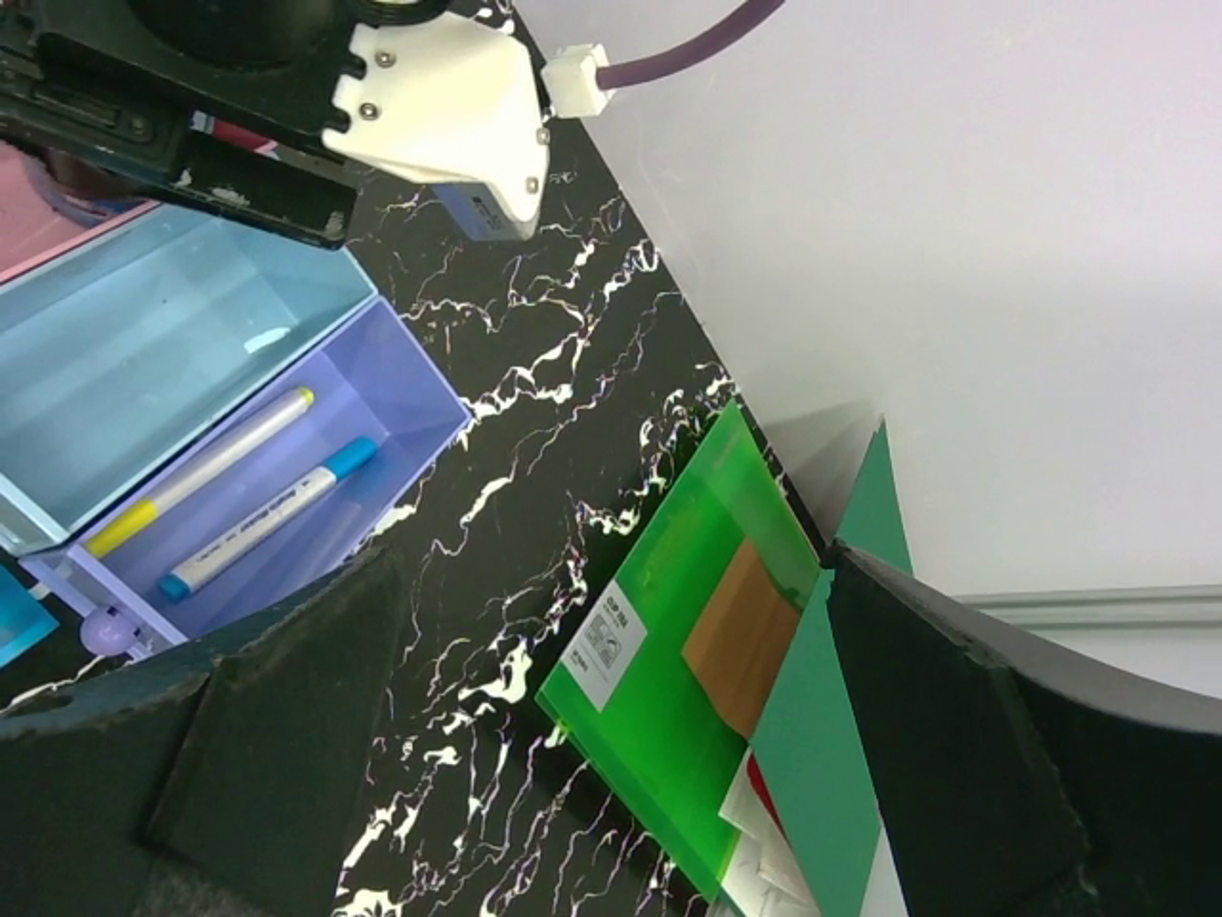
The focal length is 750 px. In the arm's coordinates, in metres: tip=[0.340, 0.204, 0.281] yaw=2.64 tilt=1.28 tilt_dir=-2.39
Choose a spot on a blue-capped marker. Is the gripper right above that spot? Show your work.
Blue-capped marker: pixel (180, 583)
Spot straight below the gripper: (179, 628)
Offset right in the picture ≈ -0.003 m
Offset up in the picture ≈ 0.020 m
Picture right, in the arm's axes = (cos(yaw), sin(yaw)) = (cos(2.64), sin(2.64)) = (-0.877, 0.481)
Picture up, in the arm's axes = (-sin(yaw), cos(yaw)) = (-0.481, -0.877)
Move = offset right · picture right + offset up · picture up = -0.003 · (-0.877, 0.481) + 0.020 · (-0.481, -0.877) = (-0.007, -0.019) m
Goal = tip + move = (0.340, 0.204) + (-0.007, -0.019) = (0.333, 0.185) m
Distance to move = √((-0.007)² + (-0.019)²) = 0.02025 m
Lined up (within 0.02 m)? 0.02025 ≥ 0.02, so no
